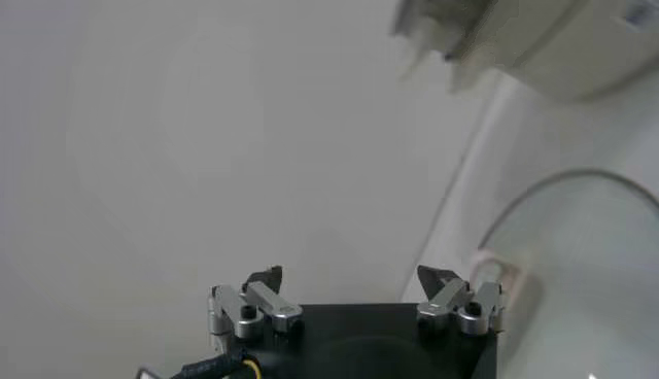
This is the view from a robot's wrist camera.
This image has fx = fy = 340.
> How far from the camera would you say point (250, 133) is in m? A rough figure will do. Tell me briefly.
Maybe 0.69m.
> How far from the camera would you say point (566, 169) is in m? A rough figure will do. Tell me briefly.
Maybe 0.34m.
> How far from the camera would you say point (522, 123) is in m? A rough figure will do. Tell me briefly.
Maybe 0.47m.
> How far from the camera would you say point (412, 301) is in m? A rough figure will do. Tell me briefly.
Maybe 0.63m.
